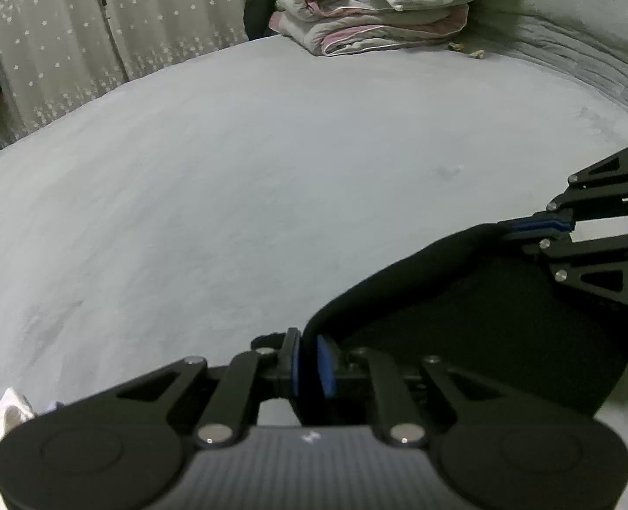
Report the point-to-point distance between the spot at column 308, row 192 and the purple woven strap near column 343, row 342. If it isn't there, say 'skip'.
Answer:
skip
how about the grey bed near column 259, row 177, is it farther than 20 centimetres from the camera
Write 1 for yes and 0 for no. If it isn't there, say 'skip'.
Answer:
1
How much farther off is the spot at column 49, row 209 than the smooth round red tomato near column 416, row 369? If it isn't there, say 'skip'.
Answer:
skip
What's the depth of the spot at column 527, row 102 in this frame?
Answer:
43.5 centimetres
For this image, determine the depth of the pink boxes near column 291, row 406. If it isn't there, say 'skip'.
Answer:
skip
